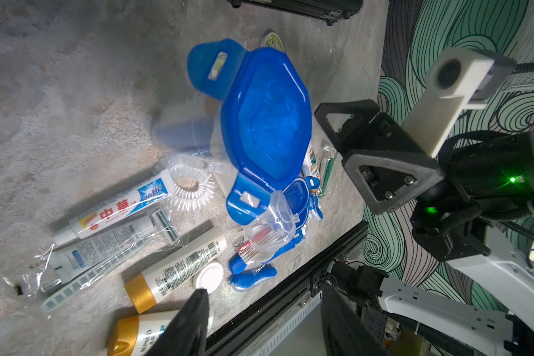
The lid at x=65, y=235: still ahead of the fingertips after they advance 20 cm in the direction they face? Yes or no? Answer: no
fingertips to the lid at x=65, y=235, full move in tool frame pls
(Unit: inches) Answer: 7.0 in to the left, then 1.3 in down, then 3.0 in forward
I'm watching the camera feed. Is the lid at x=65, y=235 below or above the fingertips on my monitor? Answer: above
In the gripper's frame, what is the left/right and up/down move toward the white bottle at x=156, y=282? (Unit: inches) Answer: 4.9 in to the left, then 4.4 in down
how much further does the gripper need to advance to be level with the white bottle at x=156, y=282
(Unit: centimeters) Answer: 9.4 cm
